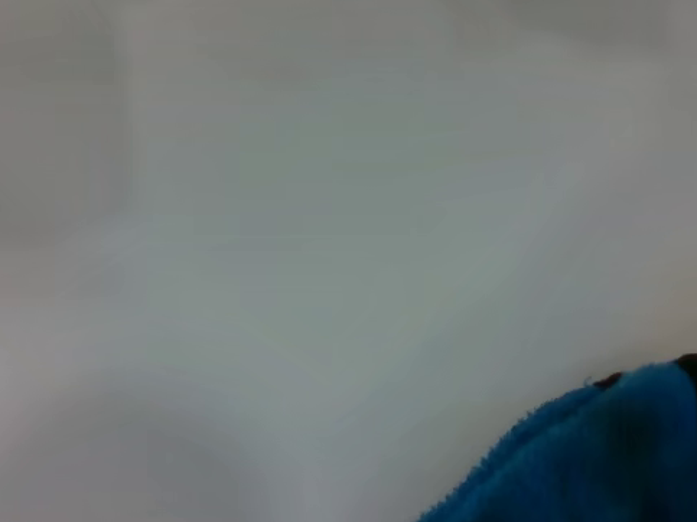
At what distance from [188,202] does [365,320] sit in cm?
5.7

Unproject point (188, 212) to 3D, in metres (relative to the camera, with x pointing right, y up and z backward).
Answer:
(-0.043, 0.013, -0.232)

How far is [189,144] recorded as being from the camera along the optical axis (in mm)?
235

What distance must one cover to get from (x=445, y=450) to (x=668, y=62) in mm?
116

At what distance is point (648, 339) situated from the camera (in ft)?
0.73

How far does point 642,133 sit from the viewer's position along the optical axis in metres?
0.23

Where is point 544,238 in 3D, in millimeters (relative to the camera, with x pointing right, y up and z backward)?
(51, 6, -226)

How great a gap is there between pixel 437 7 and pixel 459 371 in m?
0.10

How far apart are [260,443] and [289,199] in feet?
0.21

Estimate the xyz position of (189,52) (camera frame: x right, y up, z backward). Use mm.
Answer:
(-43, 56, -237)

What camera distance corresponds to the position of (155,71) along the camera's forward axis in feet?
0.78

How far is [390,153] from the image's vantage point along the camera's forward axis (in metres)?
0.23

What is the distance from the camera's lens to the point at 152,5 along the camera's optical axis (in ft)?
0.78

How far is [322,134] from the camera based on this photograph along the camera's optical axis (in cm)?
23.2

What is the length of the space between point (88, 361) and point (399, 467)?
0.09 m

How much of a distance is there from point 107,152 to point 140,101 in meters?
0.02

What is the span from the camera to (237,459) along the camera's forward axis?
0.746ft

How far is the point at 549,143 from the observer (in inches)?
9.06
